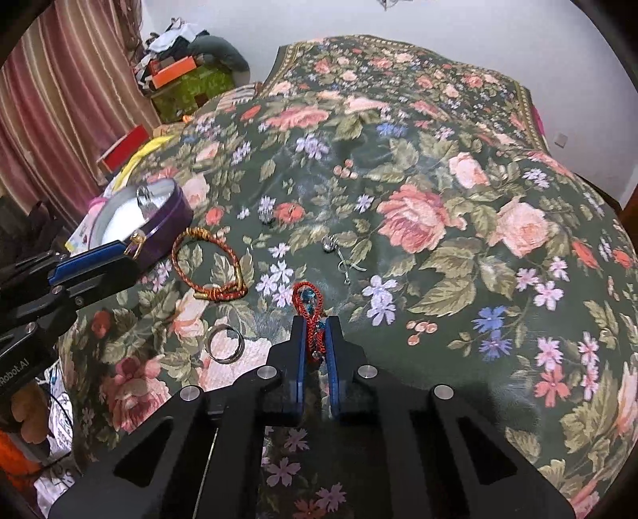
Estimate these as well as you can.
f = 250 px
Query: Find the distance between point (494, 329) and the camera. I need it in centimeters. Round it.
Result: Maybe 8 cm.
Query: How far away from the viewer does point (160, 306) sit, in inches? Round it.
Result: Estimated at 6 in.
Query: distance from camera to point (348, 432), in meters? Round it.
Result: Point (348, 432) sits about 0.09 m away.
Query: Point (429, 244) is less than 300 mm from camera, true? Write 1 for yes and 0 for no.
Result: 1
